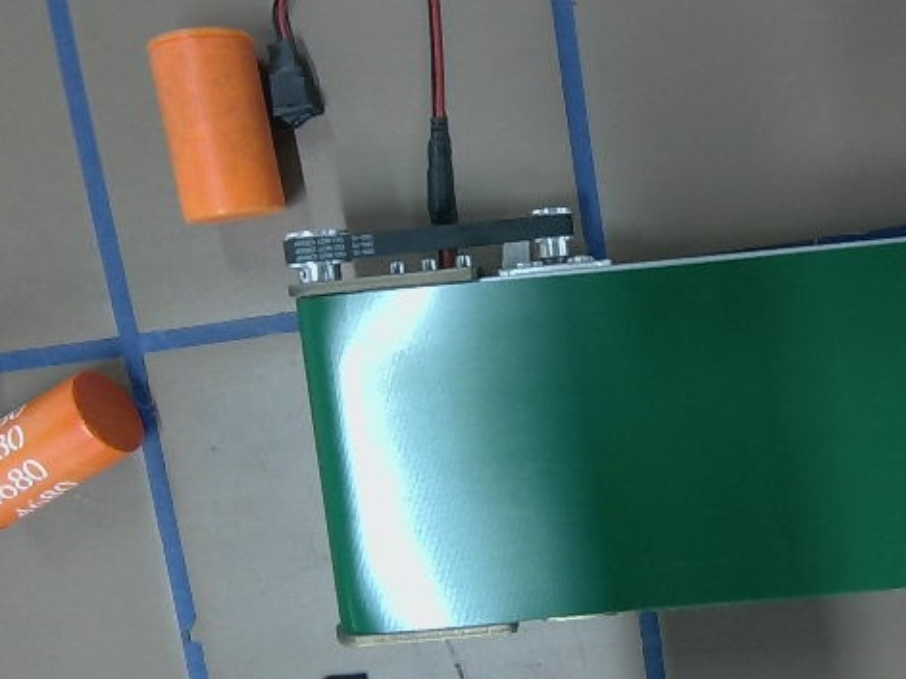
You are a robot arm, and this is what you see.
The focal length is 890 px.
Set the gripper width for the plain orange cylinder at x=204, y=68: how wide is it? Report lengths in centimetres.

approx. 4.4 cm

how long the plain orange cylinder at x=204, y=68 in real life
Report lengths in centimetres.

approx. 8.2 cm

